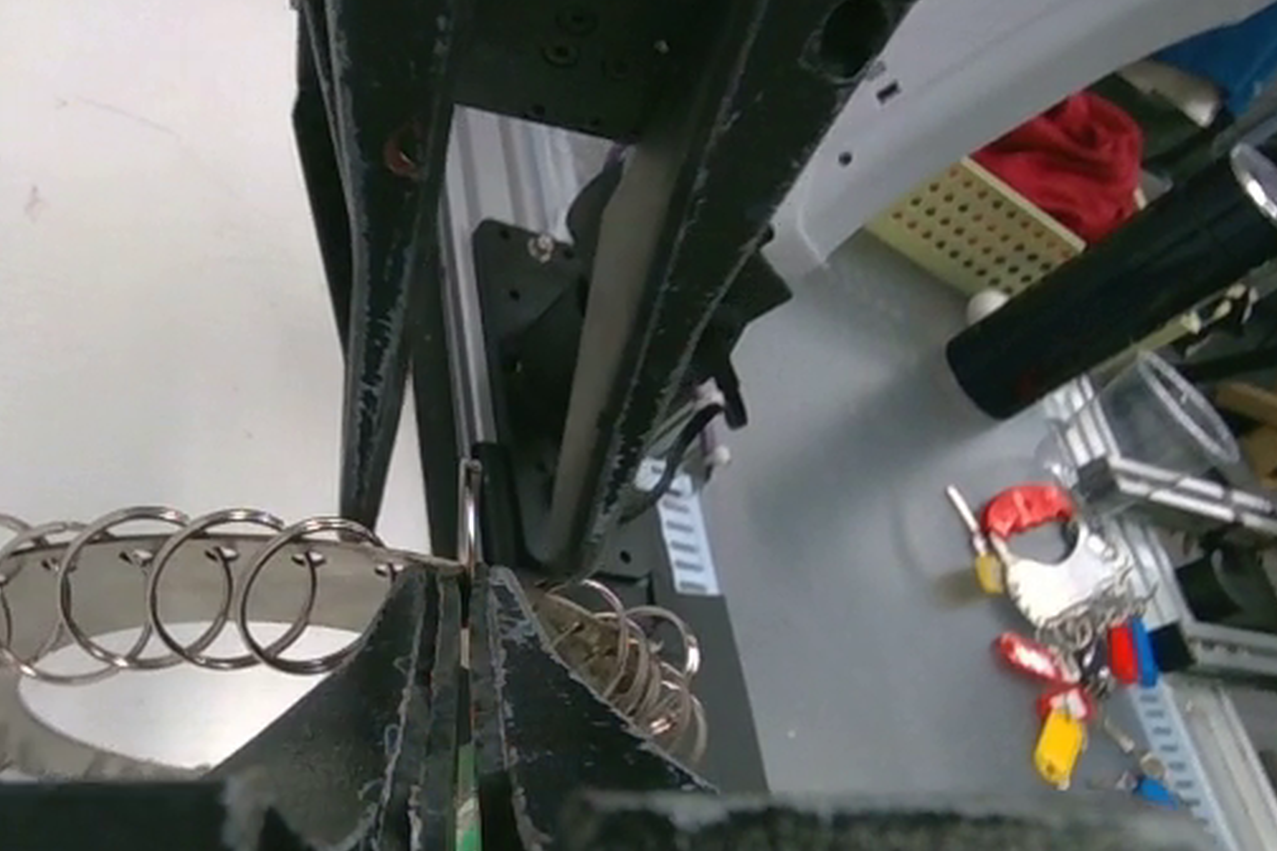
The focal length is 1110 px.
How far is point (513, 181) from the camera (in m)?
0.61
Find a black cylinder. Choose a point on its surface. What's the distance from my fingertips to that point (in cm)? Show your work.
Where the fingertips would meet: at (466, 590), depth: about 14.9 cm
Black cylinder: at (1227, 219), depth: about 62.3 cm
Forward = object depth - fingertip depth = 62.3 - 14.9 = 47.4 cm
Right of the fingertips: about 43.0 cm
Down from the fingertips: about -15.3 cm
Total distance = sqrt(forward^2 + right^2 + down^2) = sqrt(47.4^2 + 43.0^2 + (-15.3)^2) = 65.8 cm
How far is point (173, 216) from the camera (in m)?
0.47
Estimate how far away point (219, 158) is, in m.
0.51
